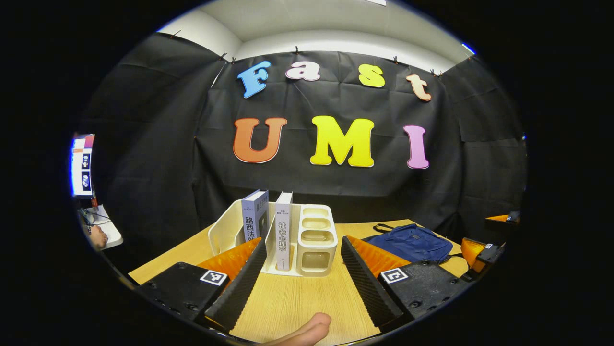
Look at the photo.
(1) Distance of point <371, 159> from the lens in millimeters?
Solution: It's 771 mm away.
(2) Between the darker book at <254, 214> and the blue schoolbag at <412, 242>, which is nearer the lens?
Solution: It's the darker book.
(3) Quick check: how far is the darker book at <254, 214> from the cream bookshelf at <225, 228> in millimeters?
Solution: Close to 180 mm.
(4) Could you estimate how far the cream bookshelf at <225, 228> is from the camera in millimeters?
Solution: Close to 415 mm.
